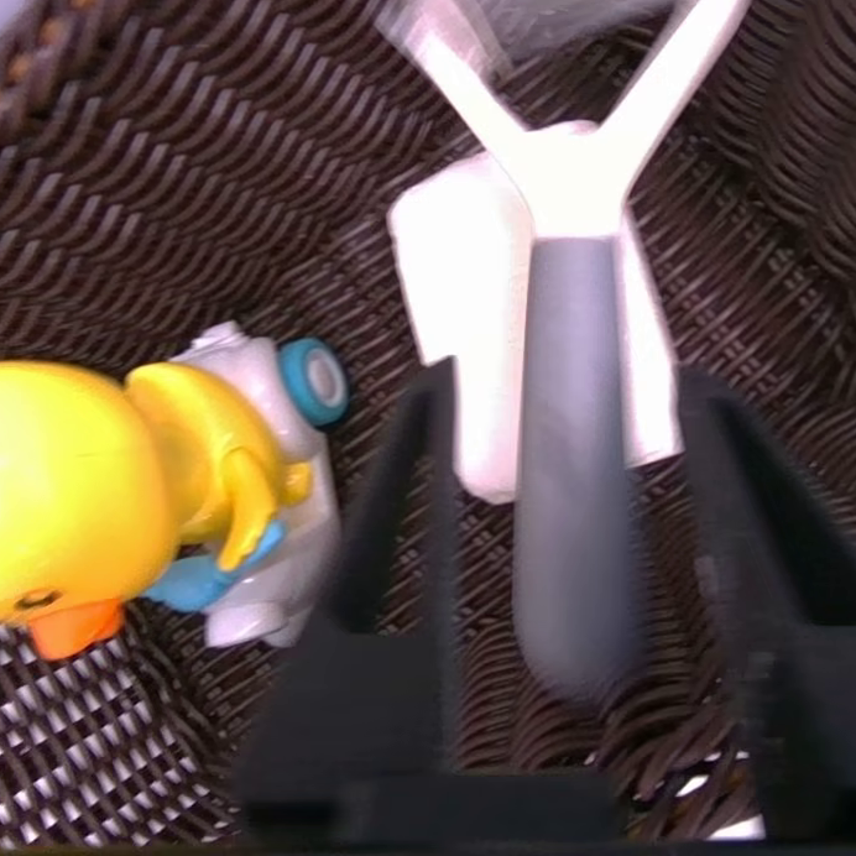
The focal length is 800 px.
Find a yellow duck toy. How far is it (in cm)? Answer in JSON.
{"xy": [21, 499], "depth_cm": 13.9}
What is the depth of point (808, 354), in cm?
20.5
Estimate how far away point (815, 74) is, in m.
0.16
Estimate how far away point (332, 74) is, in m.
0.20
